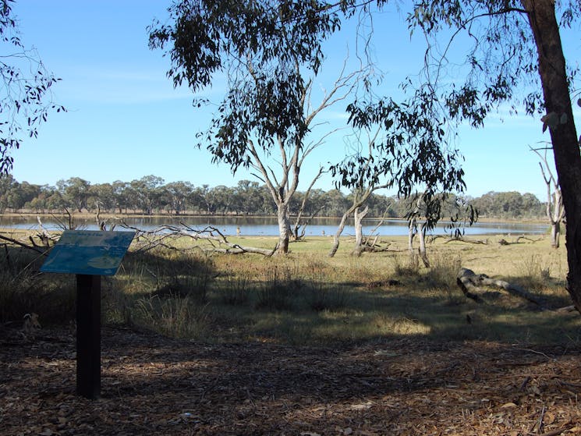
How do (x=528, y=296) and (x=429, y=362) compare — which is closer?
(x=429, y=362)

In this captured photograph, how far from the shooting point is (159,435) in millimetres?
2938

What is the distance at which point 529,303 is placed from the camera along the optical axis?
28.4 feet

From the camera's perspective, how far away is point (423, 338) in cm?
625

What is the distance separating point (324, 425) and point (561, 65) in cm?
340

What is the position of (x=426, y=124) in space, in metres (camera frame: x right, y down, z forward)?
(1.62, -1.11, 6.07)

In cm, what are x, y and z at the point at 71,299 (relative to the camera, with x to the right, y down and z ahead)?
(-262, 98, 609)

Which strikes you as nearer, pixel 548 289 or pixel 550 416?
pixel 550 416

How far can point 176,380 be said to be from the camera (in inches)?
158

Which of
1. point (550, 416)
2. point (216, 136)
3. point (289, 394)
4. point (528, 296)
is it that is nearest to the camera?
point (550, 416)

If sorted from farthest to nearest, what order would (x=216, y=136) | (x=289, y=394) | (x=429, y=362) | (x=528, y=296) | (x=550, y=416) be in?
1. (x=528, y=296)
2. (x=216, y=136)
3. (x=429, y=362)
4. (x=289, y=394)
5. (x=550, y=416)

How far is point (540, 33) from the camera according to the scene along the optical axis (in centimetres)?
434

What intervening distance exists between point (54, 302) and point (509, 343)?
518 centimetres

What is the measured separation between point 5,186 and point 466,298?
69.0 metres

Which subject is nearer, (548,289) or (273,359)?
(273,359)

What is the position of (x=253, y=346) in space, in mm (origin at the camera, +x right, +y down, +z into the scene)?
(-403, 1386, 5496)

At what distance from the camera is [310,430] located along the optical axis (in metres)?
3.04

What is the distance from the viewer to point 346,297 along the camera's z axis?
9.44 meters

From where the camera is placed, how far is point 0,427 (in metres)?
2.96

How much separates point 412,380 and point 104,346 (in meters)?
2.92

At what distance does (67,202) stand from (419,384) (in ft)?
252

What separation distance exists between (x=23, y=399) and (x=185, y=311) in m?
3.17

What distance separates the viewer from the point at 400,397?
365cm
